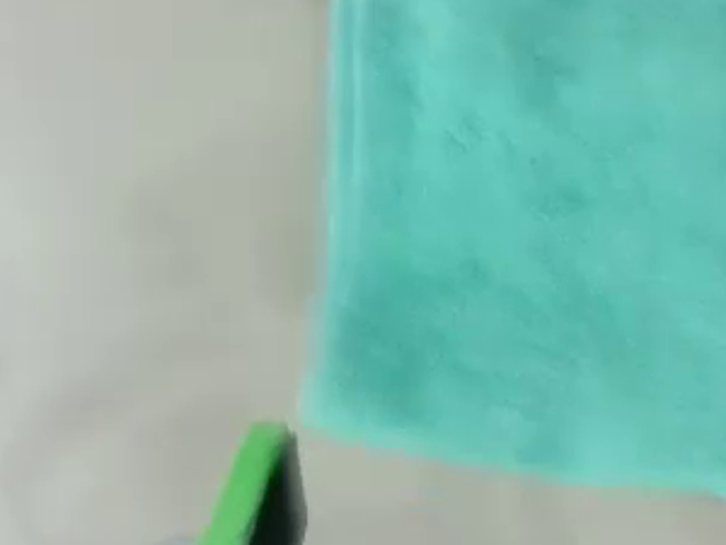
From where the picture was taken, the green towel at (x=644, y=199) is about 23.3cm away.
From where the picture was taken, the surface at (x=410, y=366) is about 28.1cm away.
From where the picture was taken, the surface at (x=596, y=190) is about 23.7cm away.
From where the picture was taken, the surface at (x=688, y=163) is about 22.3cm away.
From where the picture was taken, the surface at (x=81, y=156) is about 31.6cm away.
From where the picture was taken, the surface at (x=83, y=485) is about 39.9cm away.
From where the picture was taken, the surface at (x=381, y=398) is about 28.8cm away.
